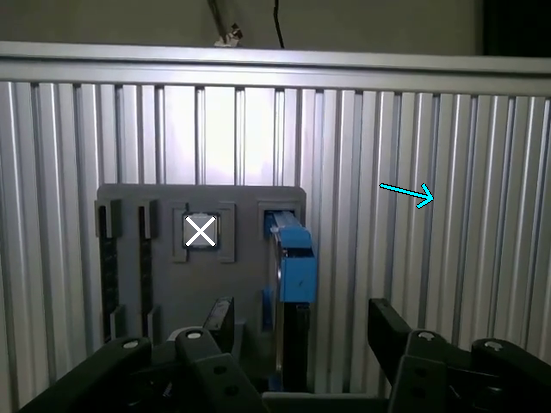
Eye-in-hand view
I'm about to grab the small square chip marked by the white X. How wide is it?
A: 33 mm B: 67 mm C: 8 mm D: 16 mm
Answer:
A: 33 mm
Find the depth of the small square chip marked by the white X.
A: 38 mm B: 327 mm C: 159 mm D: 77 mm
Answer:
B: 327 mm
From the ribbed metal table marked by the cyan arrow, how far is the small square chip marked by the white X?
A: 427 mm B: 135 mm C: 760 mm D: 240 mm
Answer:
D: 240 mm
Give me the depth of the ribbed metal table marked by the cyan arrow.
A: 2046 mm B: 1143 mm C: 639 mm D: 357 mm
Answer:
D: 357 mm
